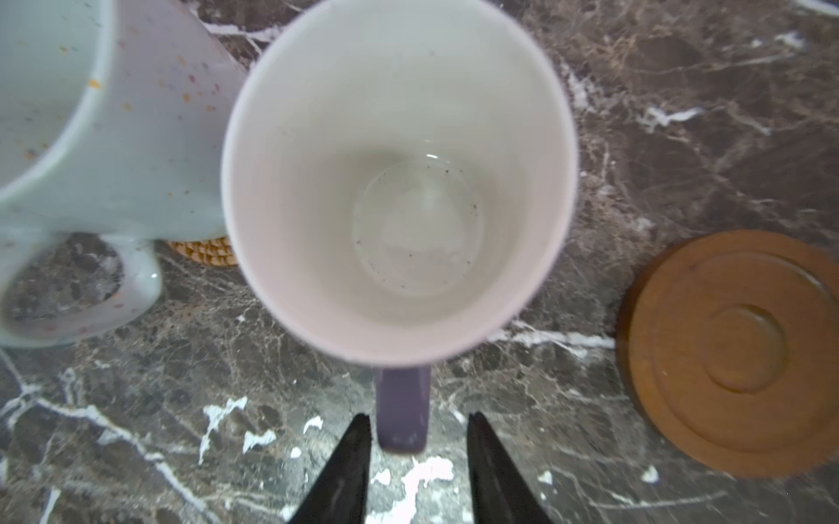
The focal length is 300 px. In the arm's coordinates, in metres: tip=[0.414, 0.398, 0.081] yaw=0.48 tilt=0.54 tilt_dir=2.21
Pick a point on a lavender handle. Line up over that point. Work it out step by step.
Lavender handle: at (402, 408)
Spot straight below the gripper: (413, 430)
Error right in the picture ≈ -0.001 m
Error up in the picture ≈ 0.011 m
Picture right, in the arm's axes = (cos(yaw), sin(yaw)) = (cos(0.48), sin(0.48)) = (0.887, 0.462)
Picture up, in the arm's axes = (-sin(yaw), cos(yaw)) = (-0.462, 0.887)
Move = error right × picture right + error up × picture up = -0.001 × (0.887, 0.462) + 0.011 × (-0.462, 0.887) = (-0.006, 0.009) m
New position = tip + move = (0.414, 0.398) + (-0.006, 0.009) = (0.408, 0.407) m
Length of the move = √((-0.006)² + 0.009²) = 0.011 m
Lined up already (within 0.02 m)? 0.011 < 0.02, so yes
